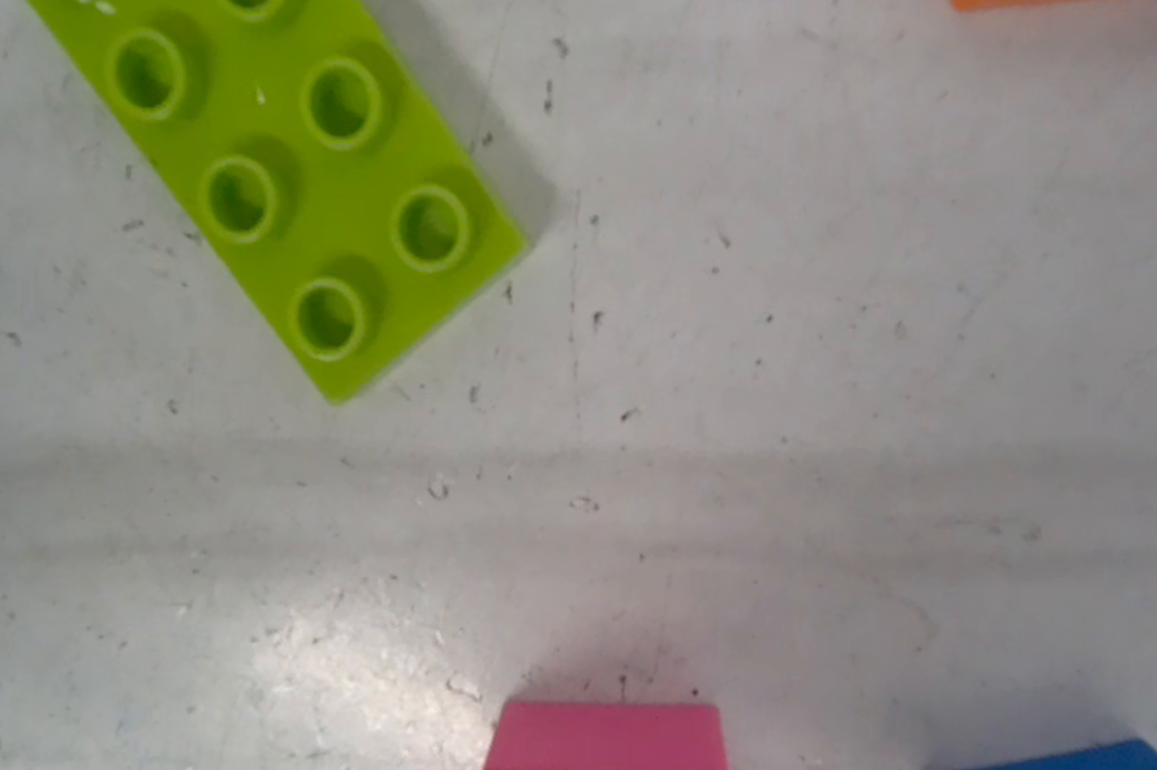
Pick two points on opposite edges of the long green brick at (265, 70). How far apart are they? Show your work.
Actual span ≈ 3.0 cm
Edges: (148, 158), (359, 1)
Span in the image = √((359 − 148)² + (158 − 1)²) = 263 px
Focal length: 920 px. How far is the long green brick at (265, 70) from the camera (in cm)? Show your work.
Depth = focal length × actual span / span in the image = 920 × 3.0 / 263 = 10.5 cm
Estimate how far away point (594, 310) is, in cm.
11.8
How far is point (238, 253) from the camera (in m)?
0.109
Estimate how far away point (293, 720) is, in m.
0.133
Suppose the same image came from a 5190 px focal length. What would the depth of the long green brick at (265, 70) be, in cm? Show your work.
Depth = focal length × actual span / span in the image = 5190 × 3.0 / 263 = 59.2 cm
